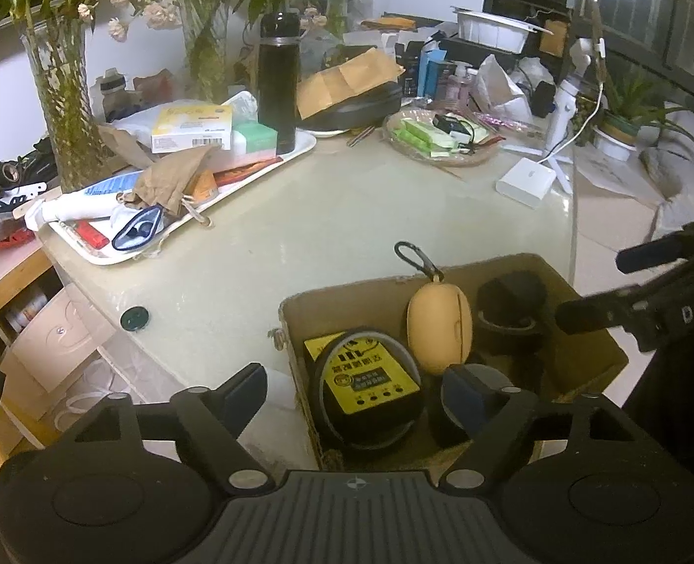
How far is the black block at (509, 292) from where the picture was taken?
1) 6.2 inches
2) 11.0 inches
2
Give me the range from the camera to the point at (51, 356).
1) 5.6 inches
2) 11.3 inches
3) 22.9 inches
3
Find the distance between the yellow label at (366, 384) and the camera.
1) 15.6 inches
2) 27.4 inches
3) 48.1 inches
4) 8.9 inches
4
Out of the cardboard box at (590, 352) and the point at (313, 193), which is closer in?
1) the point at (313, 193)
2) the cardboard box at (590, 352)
2
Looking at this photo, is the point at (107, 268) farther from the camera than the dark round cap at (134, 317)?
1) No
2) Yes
2
